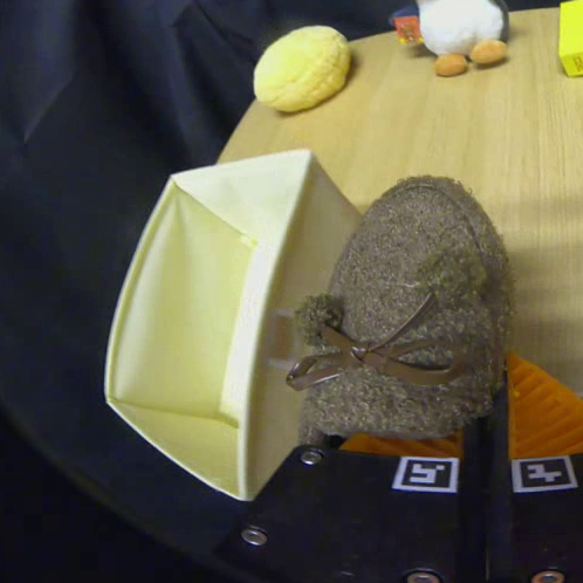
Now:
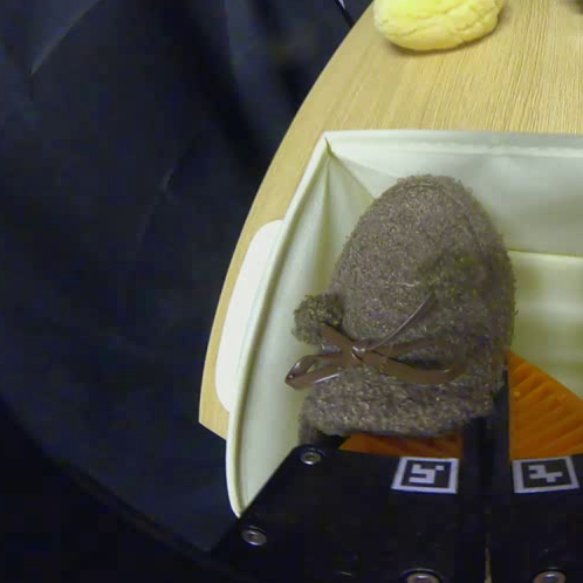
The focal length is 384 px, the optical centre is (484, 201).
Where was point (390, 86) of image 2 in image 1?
[271, 142]
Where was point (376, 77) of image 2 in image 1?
[264, 137]
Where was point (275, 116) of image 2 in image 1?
hidden
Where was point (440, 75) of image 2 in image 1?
[302, 128]
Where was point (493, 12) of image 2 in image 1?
[335, 72]
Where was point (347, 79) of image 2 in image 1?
[246, 138]
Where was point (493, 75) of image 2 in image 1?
[334, 123]
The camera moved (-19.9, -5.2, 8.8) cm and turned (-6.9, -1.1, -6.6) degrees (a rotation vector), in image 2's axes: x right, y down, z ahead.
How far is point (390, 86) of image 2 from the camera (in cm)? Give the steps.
Same point in image 1: (271, 142)
Lens distortion: too large to triangulate
Estimated depth: about 44.2 cm
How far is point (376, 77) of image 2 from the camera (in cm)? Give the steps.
Same point in image 1: (264, 137)
Lens distortion: too large to triangulate
Estimated depth: about 45.4 cm
